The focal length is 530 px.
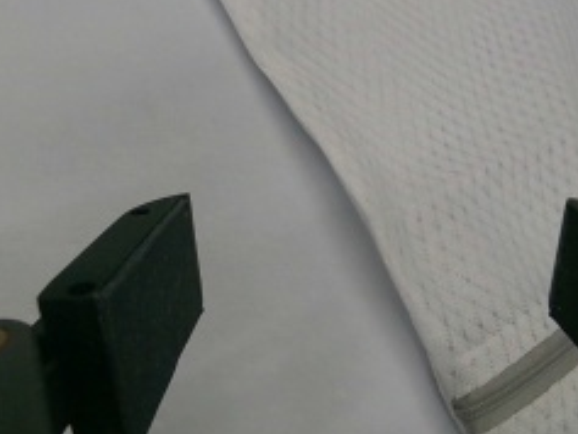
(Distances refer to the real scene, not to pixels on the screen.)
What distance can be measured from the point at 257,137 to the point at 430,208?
6.8 cm

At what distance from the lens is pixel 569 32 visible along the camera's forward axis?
0.252 m

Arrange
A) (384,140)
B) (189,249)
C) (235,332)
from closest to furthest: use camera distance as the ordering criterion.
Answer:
(189,249)
(235,332)
(384,140)

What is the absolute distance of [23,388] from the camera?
0.064 m

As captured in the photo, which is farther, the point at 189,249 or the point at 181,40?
the point at 181,40

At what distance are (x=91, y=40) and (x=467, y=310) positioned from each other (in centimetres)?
16.4

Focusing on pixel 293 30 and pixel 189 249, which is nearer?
pixel 189 249

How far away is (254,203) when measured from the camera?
0.596 feet

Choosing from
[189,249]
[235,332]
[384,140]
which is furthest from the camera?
[384,140]

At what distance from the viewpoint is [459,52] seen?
232 millimetres

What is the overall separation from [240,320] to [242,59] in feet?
0.337

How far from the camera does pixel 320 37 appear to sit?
0.221 metres

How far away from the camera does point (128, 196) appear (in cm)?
17.5

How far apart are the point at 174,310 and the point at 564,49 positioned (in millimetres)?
235

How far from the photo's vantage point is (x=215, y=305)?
6.44 inches

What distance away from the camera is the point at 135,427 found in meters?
0.081

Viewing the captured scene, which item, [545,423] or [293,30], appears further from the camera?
[293,30]

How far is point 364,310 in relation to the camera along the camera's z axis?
17.1cm

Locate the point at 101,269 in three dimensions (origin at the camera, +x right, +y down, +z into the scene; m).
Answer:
(-0.027, 0.008, 0.080)

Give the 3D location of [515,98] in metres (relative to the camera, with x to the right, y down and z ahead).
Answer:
(0.099, -0.052, 0.225)

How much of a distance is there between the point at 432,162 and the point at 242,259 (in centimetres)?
8.4

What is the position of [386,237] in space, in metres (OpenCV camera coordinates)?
(0.034, 0.007, 0.183)

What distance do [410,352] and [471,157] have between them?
85 mm
